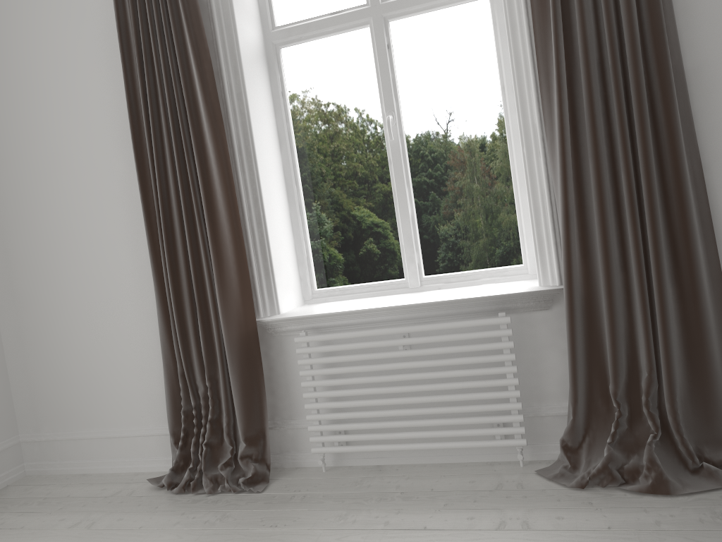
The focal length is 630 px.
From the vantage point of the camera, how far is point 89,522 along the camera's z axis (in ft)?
8.17

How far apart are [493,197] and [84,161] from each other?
1907 mm

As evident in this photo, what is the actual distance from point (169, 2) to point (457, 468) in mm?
2244

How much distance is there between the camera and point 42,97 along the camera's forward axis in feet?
9.75

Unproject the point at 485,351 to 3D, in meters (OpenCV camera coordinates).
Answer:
(0.50, 0.32, 2.50)

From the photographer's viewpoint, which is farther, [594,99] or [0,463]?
[0,463]

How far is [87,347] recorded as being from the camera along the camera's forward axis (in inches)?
120

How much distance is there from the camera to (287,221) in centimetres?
297

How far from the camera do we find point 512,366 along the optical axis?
237 centimetres

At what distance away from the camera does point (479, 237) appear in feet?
9.24

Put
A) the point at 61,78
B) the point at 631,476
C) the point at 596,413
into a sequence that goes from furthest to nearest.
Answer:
the point at 61,78, the point at 596,413, the point at 631,476

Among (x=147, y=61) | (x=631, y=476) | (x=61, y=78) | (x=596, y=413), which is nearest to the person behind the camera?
(x=631, y=476)

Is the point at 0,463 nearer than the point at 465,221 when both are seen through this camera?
No

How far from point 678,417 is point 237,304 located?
1.71 metres

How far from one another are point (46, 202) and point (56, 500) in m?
1.38

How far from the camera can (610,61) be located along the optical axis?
212cm

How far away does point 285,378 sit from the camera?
2.76m

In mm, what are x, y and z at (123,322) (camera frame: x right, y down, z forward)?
(-1128, 246, 2972)

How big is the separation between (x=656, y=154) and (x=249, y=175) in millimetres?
1614

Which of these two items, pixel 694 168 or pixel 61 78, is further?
pixel 61 78

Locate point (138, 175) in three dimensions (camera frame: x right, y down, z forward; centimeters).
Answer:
(-97, -42, 272)

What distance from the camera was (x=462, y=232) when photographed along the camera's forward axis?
283 cm

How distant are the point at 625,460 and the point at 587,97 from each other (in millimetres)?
1257
